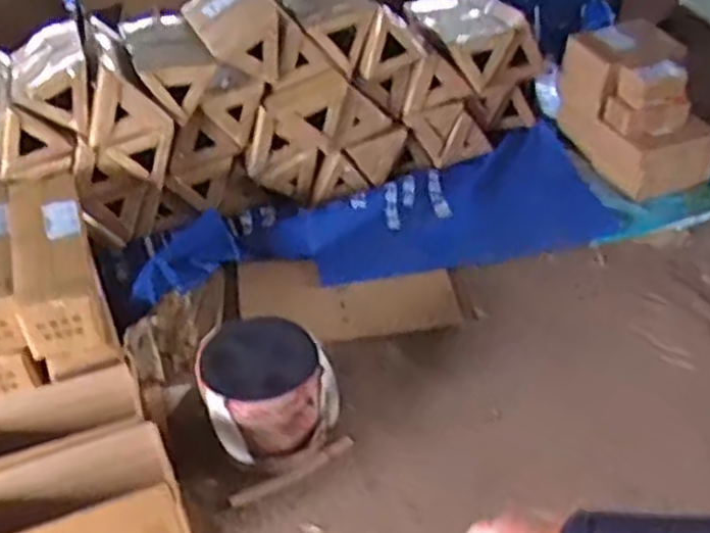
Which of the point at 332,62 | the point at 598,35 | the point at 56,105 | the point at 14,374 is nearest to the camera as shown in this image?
the point at 14,374

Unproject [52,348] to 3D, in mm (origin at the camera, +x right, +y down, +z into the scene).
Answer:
(-649, 176, 1644)

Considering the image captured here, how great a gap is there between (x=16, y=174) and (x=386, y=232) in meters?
1.05

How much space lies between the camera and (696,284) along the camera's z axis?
7.102 ft

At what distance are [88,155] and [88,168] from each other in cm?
3.8

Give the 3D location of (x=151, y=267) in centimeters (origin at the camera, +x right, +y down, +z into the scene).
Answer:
(-52.5, 0.1, 198.8)

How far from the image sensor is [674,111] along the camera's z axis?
2.56m

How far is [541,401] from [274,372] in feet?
2.49

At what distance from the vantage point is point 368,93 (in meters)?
2.26

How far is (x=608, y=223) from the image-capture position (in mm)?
2283

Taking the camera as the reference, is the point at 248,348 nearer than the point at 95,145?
Yes

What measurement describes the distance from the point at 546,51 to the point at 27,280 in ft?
5.76

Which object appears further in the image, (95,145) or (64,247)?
(95,145)

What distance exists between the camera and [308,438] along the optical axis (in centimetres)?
164.1

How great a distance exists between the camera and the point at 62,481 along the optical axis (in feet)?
4.76

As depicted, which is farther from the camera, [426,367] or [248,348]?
[426,367]

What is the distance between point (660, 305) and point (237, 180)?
1.21 metres

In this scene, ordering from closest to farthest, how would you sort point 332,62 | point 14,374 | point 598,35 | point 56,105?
point 14,374, point 56,105, point 332,62, point 598,35

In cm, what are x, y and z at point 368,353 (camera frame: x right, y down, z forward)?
(3.5, 22.6, 201.7)

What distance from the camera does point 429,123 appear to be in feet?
8.00

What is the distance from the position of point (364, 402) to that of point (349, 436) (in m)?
0.32

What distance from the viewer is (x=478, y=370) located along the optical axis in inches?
80.55

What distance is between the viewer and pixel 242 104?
2106 mm
